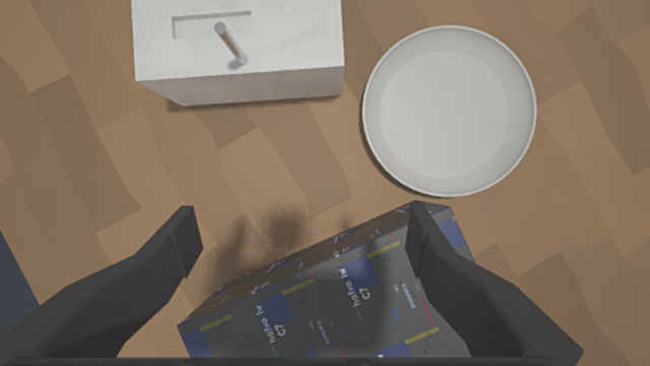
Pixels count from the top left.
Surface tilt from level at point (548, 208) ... 0 deg
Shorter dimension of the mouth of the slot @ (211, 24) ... 1.7 cm
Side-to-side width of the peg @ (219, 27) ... 0.7 cm
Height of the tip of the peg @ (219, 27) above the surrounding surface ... 4.4 cm
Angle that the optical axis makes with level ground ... 88 deg
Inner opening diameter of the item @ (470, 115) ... 14.7 cm
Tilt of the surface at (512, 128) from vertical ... 60 deg
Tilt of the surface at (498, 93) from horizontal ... 1 deg
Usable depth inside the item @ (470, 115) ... 1.3 cm
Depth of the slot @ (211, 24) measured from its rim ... 0.5 cm
